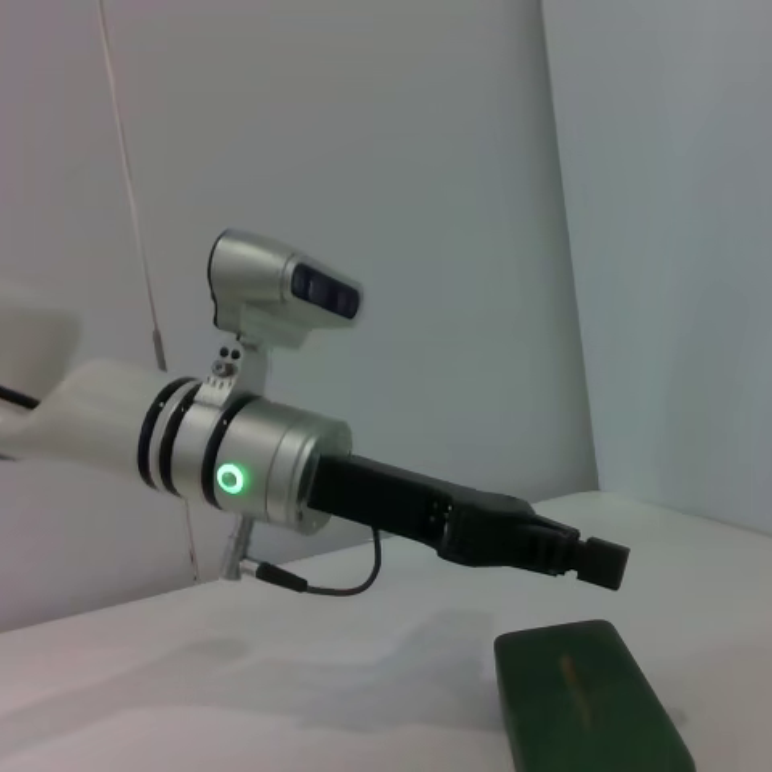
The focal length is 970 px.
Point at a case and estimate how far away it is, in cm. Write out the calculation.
Pixel: (589, 708)
Endpoints: (501, 714), (654, 694)
Size in the image = √((654 - 501)² + (714 - 694)²) = 154 px
Physical size ≈ 6.9 cm
Depth = focal length · physical size / size in the image = 970 · 6.9 / 154 = 43.5 cm
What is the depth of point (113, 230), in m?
0.753
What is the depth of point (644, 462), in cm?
89.9
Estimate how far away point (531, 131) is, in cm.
92.1
